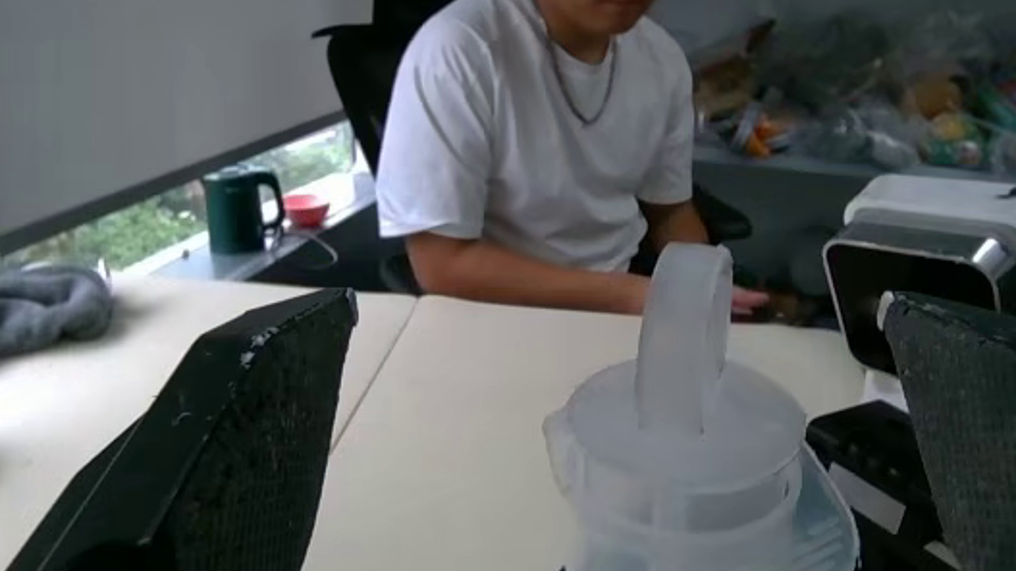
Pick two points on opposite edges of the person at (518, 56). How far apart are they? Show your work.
Actual span ≈ 34.9 cm
Edge pixels: (403, 60), (680, 51)
Span in pixels = √((680 − 403)² + (60 − 51)²) = 277 px
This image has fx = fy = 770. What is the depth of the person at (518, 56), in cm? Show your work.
Depth = focal length × actual span ÷ span in pixels = 770 × 34.9 ÷ 277 = 97.0 cm
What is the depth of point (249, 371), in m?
0.07
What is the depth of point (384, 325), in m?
0.66
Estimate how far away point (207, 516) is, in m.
0.06
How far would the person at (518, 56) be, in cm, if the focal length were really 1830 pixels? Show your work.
Depth = focal length × actual span ÷ span in pixels = 1830 × 34.9 ÷ 277 = 230.6 cm
